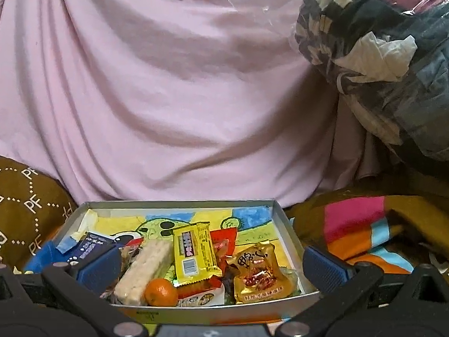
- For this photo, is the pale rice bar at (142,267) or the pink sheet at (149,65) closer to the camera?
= pale rice bar
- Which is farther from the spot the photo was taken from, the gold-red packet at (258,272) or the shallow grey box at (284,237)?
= shallow grey box
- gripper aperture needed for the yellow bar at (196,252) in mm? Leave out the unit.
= 51
